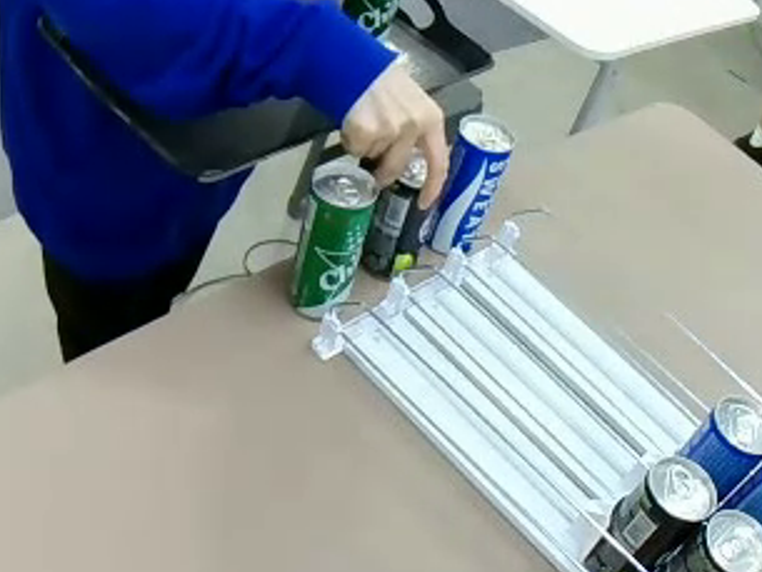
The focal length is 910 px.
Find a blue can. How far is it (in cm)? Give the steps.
Location: (733, 440)
Opposite edges: (704, 468), (761, 411)
Apparent size = sqrt((761 - 704)**2 + (468 - 411)**2) = 81 px
Actual size ~ 6.0 cm
Distance from the camera = focal length * actual size / apparent size = 910 * 6.0 / 81 = 67.4 cm
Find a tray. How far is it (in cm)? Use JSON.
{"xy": [216, 146], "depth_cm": 70.0}
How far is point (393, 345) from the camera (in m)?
0.756
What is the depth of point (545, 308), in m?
0.838
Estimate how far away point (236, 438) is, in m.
0.666
